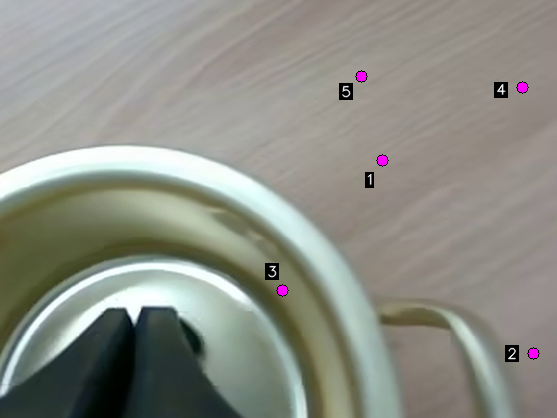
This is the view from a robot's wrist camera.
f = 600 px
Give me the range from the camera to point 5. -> 0.278 m
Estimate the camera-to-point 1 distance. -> 0.266 m
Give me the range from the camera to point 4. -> 0.278 m
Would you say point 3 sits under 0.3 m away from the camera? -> yep
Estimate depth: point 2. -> 0.245 m
